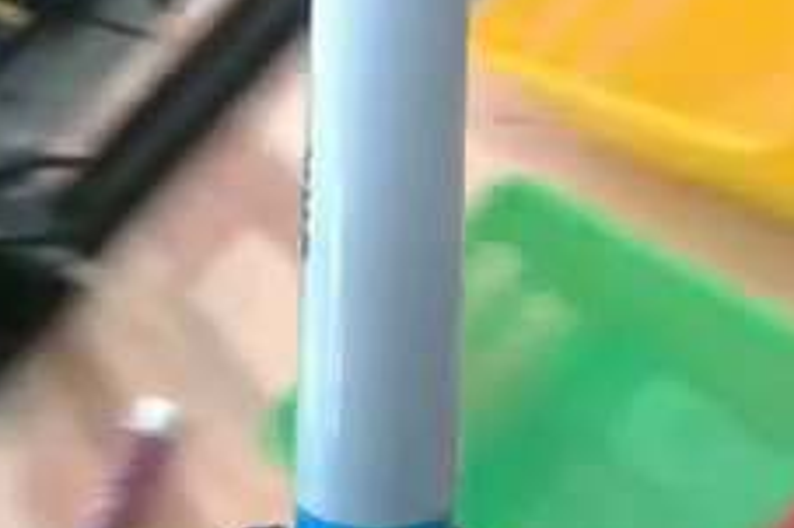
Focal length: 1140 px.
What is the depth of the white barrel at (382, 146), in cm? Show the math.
Physical size: about 1.0 cm
Edge pixels: (313, 144), (463, 149)
Apparent size = sqrt((463 - 313)^2 + (149 - 144)^2) = 150 px
Depth = focal length * physical size / apparent size = 1140 * 1.0 / 150 = 7.6 cm
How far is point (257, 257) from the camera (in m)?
0.53
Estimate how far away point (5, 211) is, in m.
0.66
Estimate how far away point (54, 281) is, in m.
0.64
